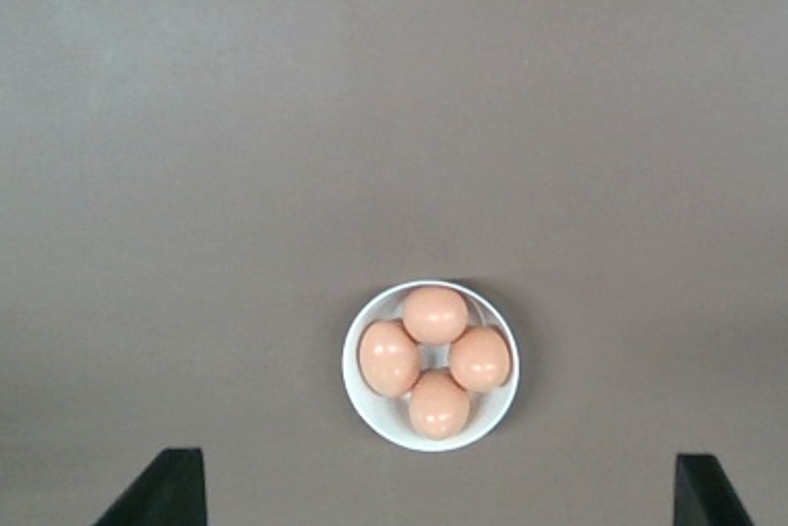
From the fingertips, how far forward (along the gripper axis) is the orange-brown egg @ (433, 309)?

Roughly 35.8 centimeters ahead of the tips.

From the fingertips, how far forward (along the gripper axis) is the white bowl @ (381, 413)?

Roughly 37.3 centimeters ahead of the tips.

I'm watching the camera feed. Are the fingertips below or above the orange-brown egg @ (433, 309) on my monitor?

The fingertips appear below the orange-brown egg @ (433, 309) in the picture.

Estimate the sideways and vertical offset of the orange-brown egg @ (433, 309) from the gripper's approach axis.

It's 2.9 centimeters left and 6.7 centimeters down in the gripper's frame.

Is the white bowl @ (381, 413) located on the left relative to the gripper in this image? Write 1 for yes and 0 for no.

1

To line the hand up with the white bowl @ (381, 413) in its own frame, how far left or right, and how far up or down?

In the gripper's own frame, pointing the fingers straight at the white bowl @ (381, 413) calls for a shift of 6.7 centimeters left and 14.5 centimeters down.

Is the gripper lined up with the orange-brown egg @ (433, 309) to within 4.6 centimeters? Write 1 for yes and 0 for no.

0

